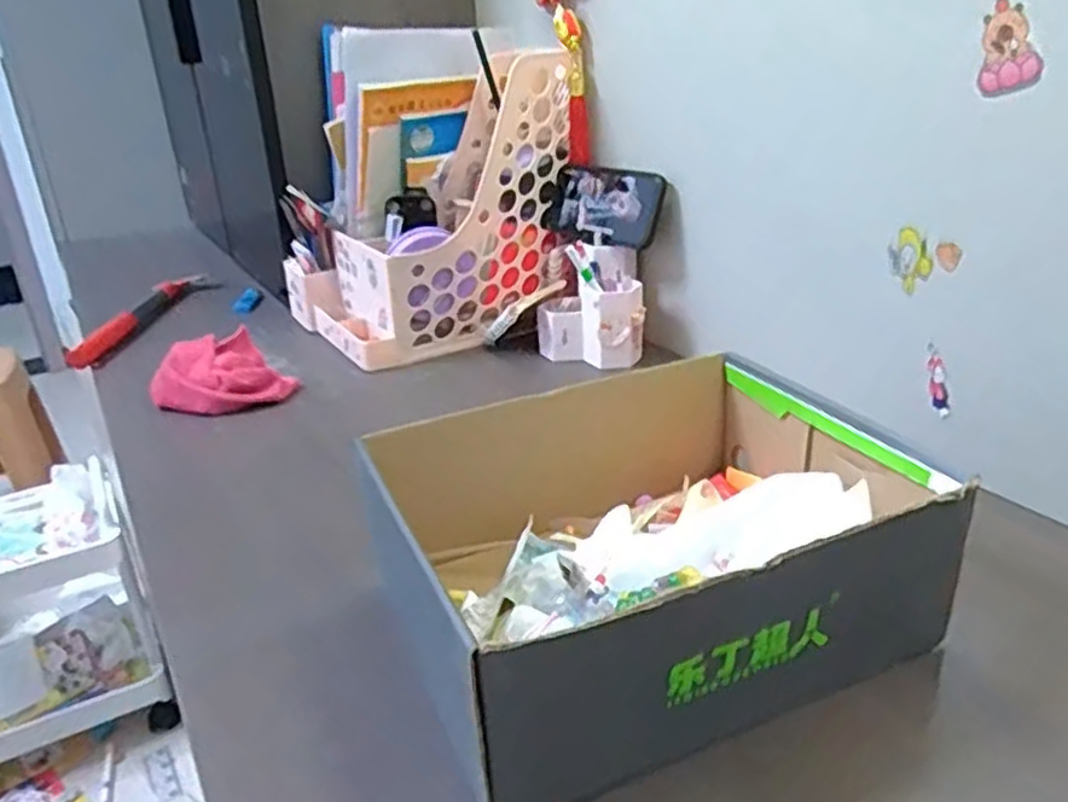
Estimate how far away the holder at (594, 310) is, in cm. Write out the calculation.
Edges: (596, 245), (595, 368)
Real size ~ 13.5 cm
Size in the image = sqrt((596 - 595)**2 + (368 - 245)**2) = 123 px
Focal length ~ 810 px
Depth = focal length * real size / size in the image = 810 * 13.5 / 123 = 88.9 cm
